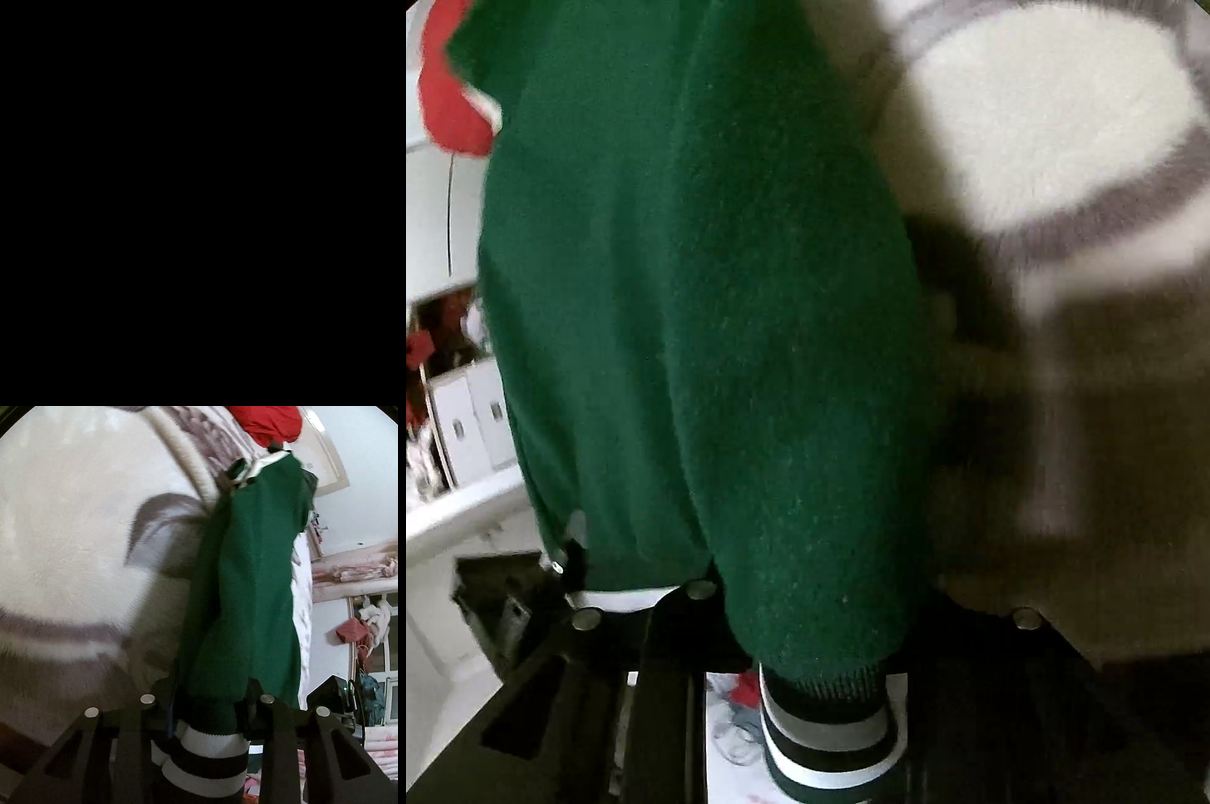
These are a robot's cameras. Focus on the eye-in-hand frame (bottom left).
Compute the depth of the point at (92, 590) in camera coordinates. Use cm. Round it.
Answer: About 14 cm
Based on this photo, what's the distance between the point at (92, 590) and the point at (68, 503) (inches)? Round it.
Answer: About 3 in
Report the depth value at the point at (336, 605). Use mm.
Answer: About 1570 mm
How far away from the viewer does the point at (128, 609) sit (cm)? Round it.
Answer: About 16 cm
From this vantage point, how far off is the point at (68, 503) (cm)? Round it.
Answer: About 12 cm
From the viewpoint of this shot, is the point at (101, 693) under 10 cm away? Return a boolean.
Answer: False
